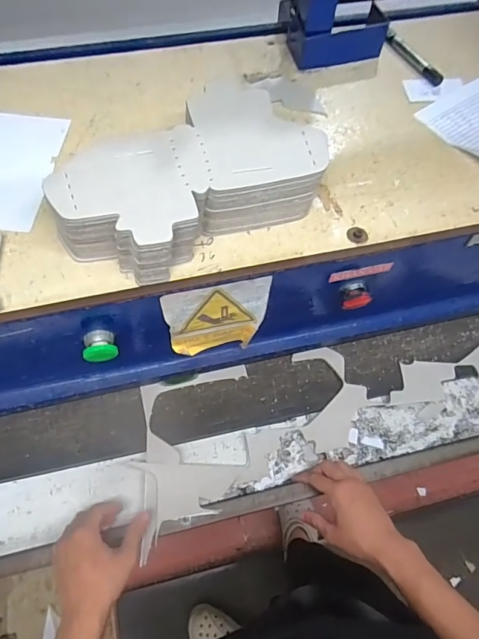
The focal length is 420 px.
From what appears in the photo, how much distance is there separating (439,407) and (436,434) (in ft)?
0.139

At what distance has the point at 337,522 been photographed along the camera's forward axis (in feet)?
1.785

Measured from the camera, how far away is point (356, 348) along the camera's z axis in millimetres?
711

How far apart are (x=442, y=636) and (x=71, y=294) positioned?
1.717 ft

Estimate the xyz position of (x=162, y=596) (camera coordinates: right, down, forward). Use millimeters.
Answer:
(-237, 860, 1316)

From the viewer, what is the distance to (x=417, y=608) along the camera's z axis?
0.457 metres

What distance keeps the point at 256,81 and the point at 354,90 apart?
0.145 meters

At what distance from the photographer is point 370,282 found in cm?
55.6

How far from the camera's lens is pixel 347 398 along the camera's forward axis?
2.209 ft

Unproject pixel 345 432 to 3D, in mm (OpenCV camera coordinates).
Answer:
(165, 176, 664)

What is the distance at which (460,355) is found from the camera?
2.337 feet

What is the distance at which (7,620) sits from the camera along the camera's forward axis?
1.423 m

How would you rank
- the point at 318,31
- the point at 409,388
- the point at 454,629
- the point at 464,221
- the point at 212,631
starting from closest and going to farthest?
1. the point at 454,629
2. the point at 464,221
3. the point at 318,31
4. the point at 409,388
5. the point at 212,631

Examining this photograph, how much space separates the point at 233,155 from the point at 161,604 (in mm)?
1374

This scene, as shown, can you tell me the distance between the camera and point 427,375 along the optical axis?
0.681 metres

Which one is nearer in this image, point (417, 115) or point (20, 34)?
point (417, 115)

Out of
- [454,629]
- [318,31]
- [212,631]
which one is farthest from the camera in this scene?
[212,631]

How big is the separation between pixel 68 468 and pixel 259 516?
944mm

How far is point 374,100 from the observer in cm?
61.5

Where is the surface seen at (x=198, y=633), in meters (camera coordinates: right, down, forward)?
(-0.117, 0.889, 1.202)

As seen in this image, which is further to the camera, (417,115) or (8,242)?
(417,115)

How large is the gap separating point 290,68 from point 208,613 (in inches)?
54.00

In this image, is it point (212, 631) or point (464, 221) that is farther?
point (212, 631)
